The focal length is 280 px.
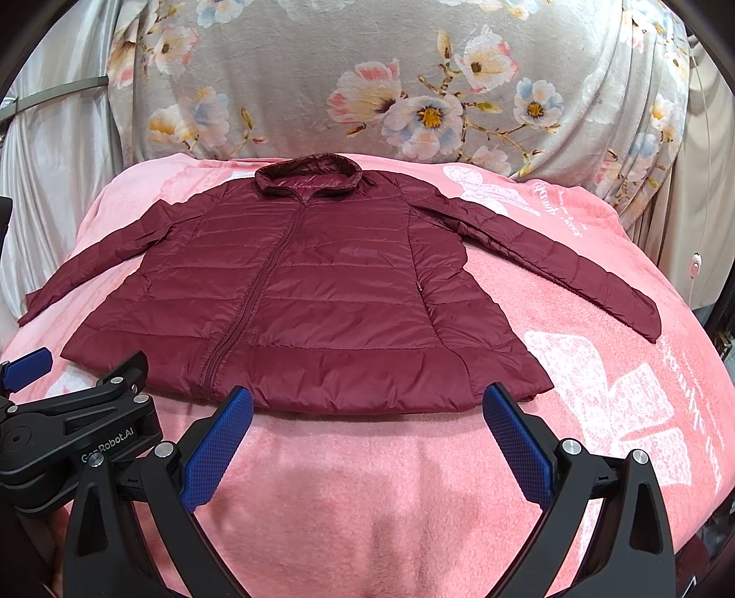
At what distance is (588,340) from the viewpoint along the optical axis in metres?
0.273

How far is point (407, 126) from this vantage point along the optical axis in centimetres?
62.6

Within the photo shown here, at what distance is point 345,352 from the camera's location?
0.741ft

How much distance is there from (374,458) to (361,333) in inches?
4.17

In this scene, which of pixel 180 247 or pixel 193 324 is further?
pixel 180 247

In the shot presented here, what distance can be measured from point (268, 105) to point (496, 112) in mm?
589

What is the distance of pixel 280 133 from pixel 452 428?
754 mm

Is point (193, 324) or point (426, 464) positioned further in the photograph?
point (193, 324)

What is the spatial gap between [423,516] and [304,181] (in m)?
0.616

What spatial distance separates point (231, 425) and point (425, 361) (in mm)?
158

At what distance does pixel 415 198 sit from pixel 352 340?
0.365 metres

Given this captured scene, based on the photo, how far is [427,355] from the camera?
22.3 cm

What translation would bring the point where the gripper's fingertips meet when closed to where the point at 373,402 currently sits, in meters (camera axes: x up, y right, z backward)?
(-0.027, 0.002, -0.059)

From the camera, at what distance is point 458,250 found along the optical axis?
0.373m

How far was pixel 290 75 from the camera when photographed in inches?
19.06

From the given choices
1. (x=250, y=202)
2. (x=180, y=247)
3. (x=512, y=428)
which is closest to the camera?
(x=512, y=428)

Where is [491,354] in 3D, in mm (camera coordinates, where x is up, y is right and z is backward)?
(-38, 105, -226)

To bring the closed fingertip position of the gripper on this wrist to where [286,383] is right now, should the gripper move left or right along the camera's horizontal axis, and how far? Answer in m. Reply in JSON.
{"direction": "left", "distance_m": 0.059}

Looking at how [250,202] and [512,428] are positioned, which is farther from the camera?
[250,202]

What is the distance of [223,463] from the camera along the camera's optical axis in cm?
7.8

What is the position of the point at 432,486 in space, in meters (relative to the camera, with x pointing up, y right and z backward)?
(-0.123, 0.044, -0.166)

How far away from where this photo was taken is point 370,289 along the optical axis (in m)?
0.297

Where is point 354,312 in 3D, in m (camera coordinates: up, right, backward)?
(-0.003, -0.013, -0.267)

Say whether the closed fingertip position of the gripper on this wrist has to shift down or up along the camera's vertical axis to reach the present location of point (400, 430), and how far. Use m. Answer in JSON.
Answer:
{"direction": "down", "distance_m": 0.054}

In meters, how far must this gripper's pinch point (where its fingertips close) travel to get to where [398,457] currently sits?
0.091

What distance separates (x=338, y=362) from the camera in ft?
0.699

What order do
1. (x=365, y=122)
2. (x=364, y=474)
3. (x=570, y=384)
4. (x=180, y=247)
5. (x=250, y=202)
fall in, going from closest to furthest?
(x=364, y=474) < (x=570, y=384) < (x=180, y=247) < (x=250, y=202) < (x=365, y=122)
